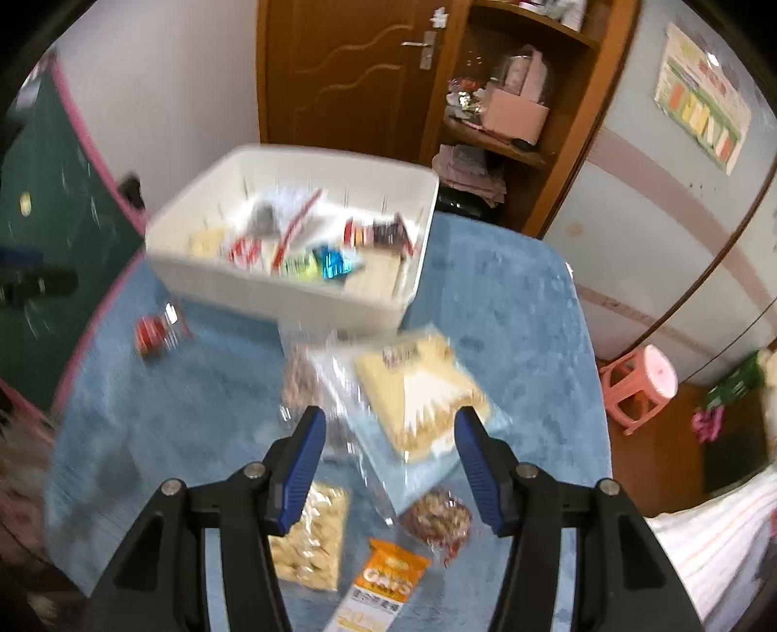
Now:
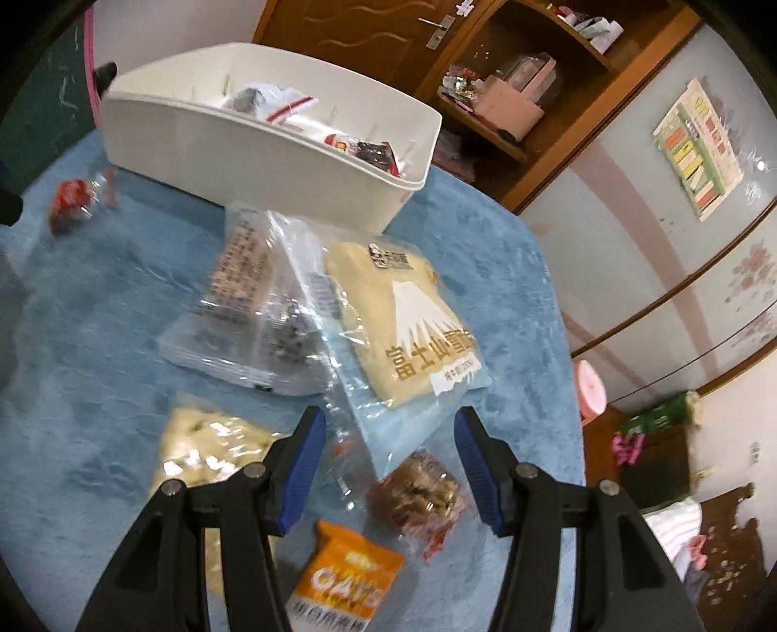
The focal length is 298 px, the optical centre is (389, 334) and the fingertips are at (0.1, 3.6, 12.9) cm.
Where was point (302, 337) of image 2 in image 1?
[343, 431]
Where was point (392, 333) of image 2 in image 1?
[401, 420]
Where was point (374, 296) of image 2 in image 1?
[387, 395]
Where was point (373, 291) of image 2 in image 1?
[386, 392]
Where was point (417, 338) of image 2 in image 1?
[423, 417]
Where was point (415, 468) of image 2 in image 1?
[433, 500]
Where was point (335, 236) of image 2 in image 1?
[356, 352]
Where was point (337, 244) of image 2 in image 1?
[358, 359]
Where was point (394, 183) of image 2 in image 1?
[388, 305]
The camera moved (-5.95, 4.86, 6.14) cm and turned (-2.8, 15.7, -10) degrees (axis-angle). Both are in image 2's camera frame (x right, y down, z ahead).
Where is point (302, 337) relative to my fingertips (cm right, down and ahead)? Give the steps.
Same point in image 1: (343, 431)
Lens distortion: too large to triangulate
Estimated depth ≈ 14.3 cm
Right of the camera = (x - centre x) · depth / focal length = (302 - 389) · 14.3 / 298 = -4.2 cm
Down from the camera = (y - centre y) · depth / focal length = (337 - 334) · 14.3 / 298 = 0.1 cm
Offset = (right, down, depth) - fingertips = (-4.2, 0.1, 14.3) - (0.1, 3.6, 12.9) = (-4.3, -3.5, 1.4) cm
Between the fingers? no
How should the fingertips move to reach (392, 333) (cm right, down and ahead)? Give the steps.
Same point in image 1: (401, 420)
Lens distortion: small
Corrected for the turn = (401, 420) rotated by (2.8, -15.7, 10) degrees = (304, 401)
Shift in x = 304 - 392 = -88 px
Pixels from centre = 304 - 389 = -85 px
Depth = (focal length · move right - pixels from centre · move ahead) / shift = (298 · (-5.95) - (-85) · 6.14) / (-88) = (-1773.1 - (-521.9)) / (-88) = -1251.2 / (-88) = 14.2 cm
Right of the camera = (x - centre x) · depth / focal length = (392 - 389) · 14.2 / 298 = 0.1 cm
Down from the camera = (y - centre y) · depth / focal length = (333 - 334) · 14.2 / 298 = 0.0 cm
Offset = (right, down, depth) - fingertips = (0.1, 0.0, 14.2) - (0.1, 3.6, 12.9) = (0.0, -3.6, 1.3) cm
Between the fingers? no
